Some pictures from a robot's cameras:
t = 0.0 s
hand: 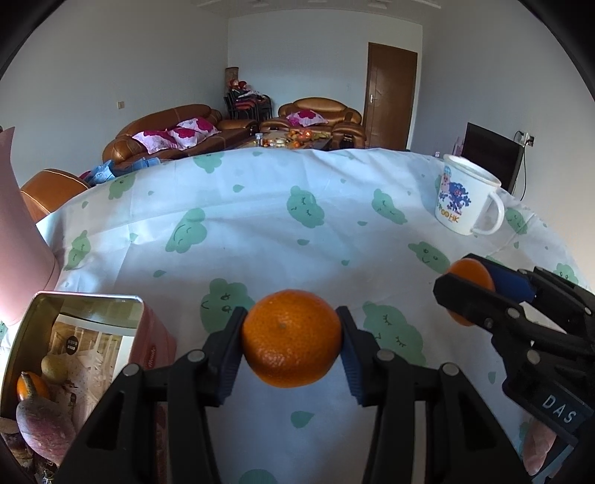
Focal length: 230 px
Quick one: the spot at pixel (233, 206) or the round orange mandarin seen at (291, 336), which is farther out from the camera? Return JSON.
{"value": "spot at pixel (233, 206)"}
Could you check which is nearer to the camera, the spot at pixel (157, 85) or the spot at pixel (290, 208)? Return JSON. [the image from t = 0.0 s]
{"value": "spot at pixel (290, 208)"}
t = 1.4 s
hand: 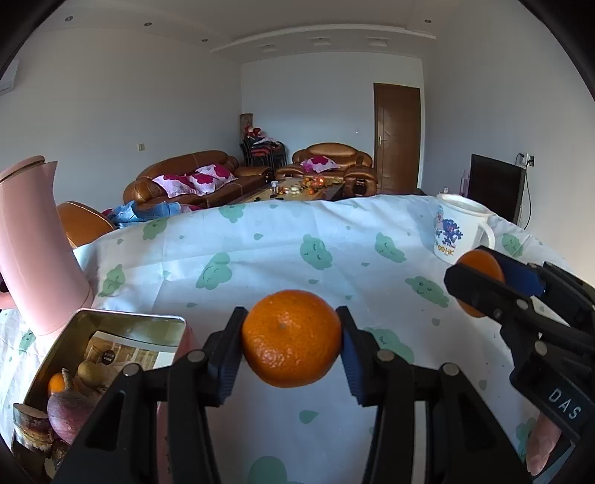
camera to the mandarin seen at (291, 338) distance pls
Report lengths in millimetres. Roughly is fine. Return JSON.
{"value_mm": 87}
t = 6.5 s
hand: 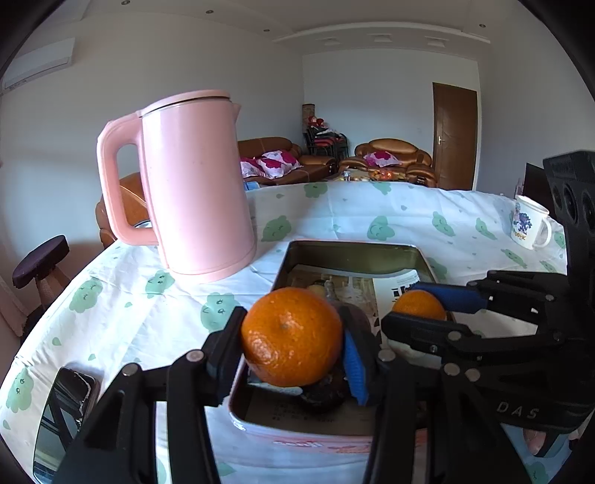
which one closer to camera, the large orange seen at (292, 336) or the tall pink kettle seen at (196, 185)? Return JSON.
{"value": "large orange"}
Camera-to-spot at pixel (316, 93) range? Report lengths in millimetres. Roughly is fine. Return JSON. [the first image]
{"value_mm": 3247}
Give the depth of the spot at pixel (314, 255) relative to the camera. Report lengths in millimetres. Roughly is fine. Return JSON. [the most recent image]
{"value_mm": 264}
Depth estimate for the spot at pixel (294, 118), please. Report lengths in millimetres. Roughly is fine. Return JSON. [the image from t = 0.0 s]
{"value_mm": 2919}
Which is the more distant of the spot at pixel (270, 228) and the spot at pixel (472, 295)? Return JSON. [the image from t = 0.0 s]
{"value": "spot at pixel (270, 228)"}
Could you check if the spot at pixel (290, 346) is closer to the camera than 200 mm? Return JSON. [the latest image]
{"value": true}
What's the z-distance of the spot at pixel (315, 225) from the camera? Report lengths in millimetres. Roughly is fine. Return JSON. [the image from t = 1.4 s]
{"value_mm": 353}
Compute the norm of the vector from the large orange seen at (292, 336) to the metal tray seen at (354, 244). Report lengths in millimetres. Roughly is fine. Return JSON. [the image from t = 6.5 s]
{"value_mm": 180}
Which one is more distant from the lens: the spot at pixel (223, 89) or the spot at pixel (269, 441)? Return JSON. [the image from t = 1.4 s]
{"value": "spot at pixel (223, 89)"}
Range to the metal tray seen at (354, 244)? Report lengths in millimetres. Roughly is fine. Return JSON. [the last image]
{"value_mm": 247}
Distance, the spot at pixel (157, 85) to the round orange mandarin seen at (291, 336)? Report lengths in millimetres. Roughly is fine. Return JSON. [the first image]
{"value_mm": 3424}
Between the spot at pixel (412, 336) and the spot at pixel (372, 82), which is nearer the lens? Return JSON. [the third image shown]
{"value": "spot at pixel (412, 336)"}
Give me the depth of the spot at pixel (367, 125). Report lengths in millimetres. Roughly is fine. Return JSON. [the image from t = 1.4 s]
{"value_mm": 3466}
